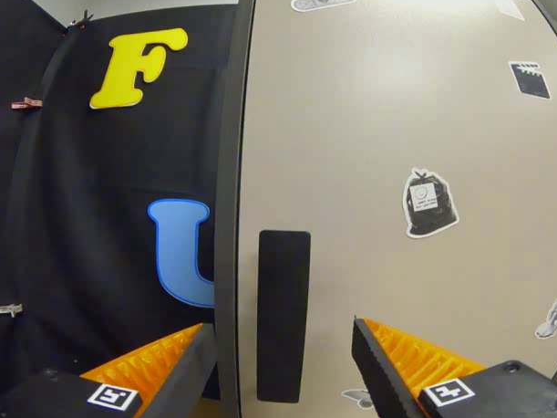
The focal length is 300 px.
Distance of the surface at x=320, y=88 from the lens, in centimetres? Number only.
20.3
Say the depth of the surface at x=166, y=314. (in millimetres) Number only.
624
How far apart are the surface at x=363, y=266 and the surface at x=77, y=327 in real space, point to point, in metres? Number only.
0.799
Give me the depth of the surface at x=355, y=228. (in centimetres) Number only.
19.6
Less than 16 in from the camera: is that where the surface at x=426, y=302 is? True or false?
true
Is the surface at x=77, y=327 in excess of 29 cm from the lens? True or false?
true
